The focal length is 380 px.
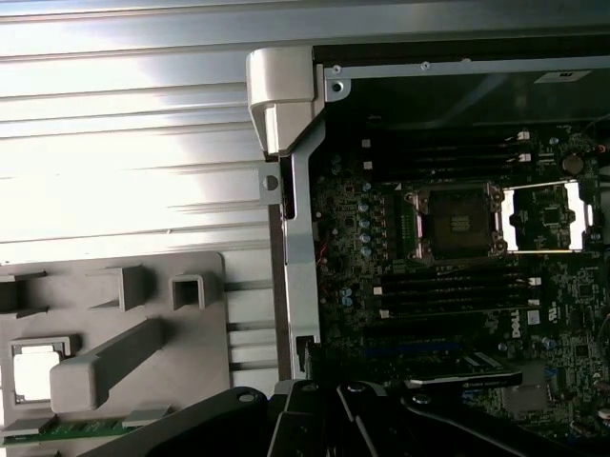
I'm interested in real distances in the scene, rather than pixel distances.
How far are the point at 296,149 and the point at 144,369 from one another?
0.276 metres

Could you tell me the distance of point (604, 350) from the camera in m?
0.363

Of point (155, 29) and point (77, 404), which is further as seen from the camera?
point (155, 29)

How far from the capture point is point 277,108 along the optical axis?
0.208m

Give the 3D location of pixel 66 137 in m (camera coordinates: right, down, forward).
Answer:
(-0.234, -0.097, 0.370)

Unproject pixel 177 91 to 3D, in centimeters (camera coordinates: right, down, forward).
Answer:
(-12.4, -14.2, 37.1)

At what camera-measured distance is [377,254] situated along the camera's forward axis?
0.357 metres

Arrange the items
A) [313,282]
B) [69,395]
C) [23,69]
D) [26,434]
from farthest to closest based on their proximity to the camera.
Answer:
[23,69] > [26,434] > [69,395] > [313,282]

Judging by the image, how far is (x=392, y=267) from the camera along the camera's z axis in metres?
0.358

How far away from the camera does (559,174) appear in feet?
1.193

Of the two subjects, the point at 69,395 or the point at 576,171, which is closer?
the point at 69,395

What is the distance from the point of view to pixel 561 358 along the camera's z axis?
0.362 metres

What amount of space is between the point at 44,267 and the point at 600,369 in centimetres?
55.1

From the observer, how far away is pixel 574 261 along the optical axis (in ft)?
1.192

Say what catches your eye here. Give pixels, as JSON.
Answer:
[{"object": "tray", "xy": [182, 401]}]

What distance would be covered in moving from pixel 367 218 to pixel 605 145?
0.860 feet

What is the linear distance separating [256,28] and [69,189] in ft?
0.804

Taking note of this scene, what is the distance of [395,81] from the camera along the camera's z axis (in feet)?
0.714
